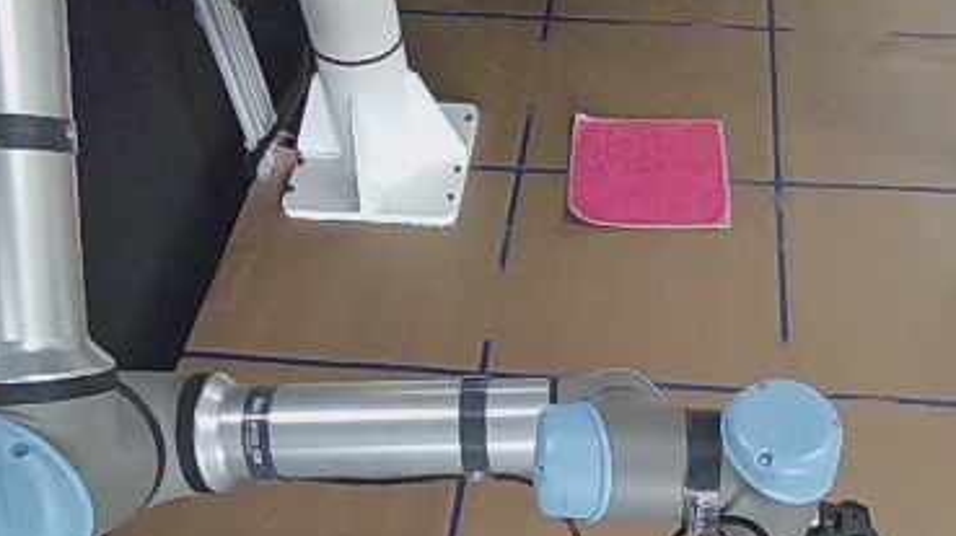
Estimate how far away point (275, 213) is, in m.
1.42
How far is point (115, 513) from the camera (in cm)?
64.3
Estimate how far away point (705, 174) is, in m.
1.46
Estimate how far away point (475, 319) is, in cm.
130.7
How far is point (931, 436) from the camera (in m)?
1.20
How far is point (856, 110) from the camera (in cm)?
156.6
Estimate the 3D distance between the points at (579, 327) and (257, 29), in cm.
60.4
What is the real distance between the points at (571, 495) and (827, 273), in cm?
86.3
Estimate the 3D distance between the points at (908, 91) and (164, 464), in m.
1.34
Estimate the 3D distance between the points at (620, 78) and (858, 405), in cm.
73.5
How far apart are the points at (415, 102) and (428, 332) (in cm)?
34.9
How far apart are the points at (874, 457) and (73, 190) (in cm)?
90.8
